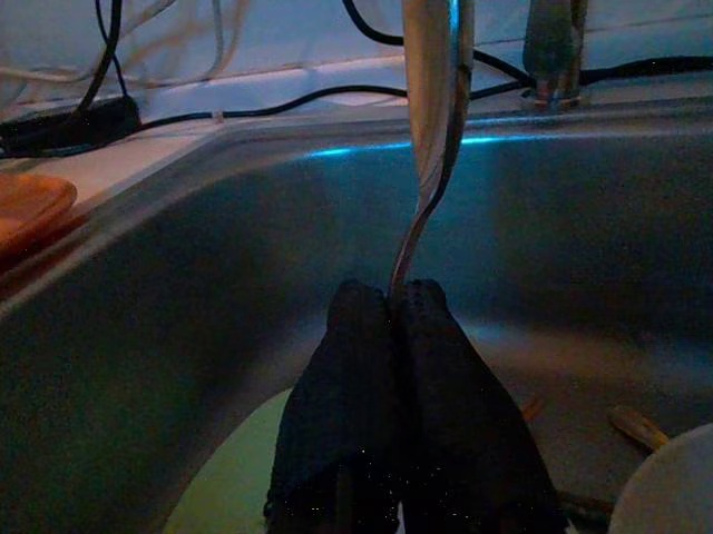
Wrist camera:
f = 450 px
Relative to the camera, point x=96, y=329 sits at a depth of 23.4 centimetres.
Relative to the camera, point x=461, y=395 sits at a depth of 6.3 centimetres.
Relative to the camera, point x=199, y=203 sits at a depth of 29.7 centimetres.
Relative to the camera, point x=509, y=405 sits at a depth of 6.3 centimetres.
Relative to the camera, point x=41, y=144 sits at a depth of 44.2 centimetres.
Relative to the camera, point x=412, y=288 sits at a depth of 9.1 centimetres.
